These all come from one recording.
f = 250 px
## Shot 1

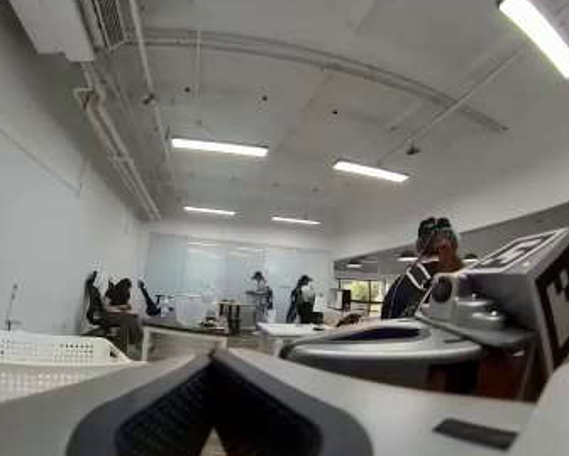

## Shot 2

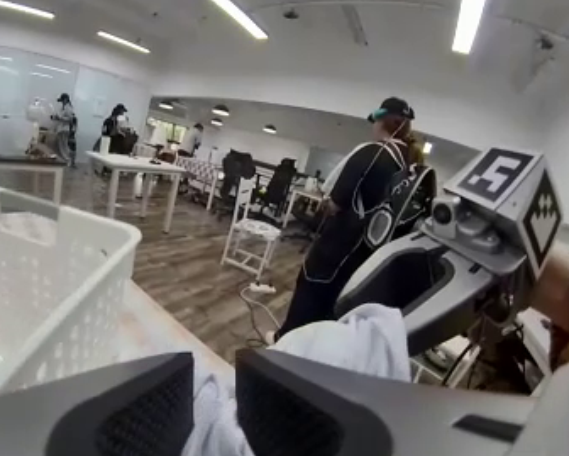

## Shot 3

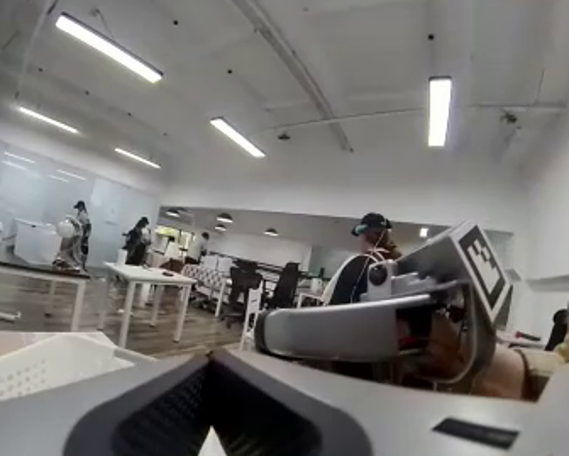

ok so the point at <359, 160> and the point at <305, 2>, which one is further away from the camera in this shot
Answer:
point at <359, 160>
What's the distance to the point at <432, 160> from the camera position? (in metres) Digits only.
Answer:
4.01
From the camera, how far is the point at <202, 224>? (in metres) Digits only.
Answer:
5.60
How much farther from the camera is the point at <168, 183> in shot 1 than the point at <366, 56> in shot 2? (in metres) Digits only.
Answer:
1.57
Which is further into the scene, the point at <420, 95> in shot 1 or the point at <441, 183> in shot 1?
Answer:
point at <441, 183> in shot 1
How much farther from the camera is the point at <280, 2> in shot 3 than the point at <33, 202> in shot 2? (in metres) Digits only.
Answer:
1.73
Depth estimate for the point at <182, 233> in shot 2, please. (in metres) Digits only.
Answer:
2.76
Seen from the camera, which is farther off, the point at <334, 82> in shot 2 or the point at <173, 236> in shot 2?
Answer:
point at <334, 82> in shot 2
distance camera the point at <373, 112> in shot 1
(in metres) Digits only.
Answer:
3.40
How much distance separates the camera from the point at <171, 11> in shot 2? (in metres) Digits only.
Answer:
3.53
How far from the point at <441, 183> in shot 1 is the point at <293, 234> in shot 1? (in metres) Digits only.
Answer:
3.07
